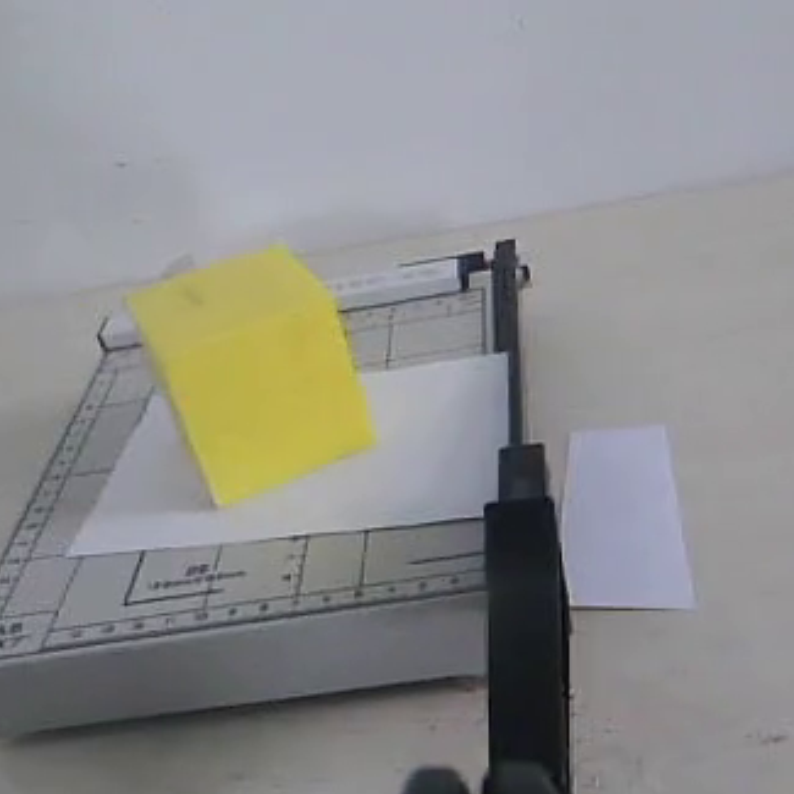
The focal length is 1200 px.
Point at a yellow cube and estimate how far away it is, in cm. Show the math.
Pixel: (243, 335)
Endpoints: (215, 264), (304, 473)
Size in the image = √((304 − 215)² + (473 − 264)²) = 227 px
True size ≈ 8.0 cm
Distance = focal length × true size / size in the image = 1200 × 8.0 / 227 = 42.3 cm
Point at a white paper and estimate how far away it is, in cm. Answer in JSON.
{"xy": [426, 472], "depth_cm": 40.8}
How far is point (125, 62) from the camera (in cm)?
60.6
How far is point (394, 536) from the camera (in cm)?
38.2
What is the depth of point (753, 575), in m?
0.392
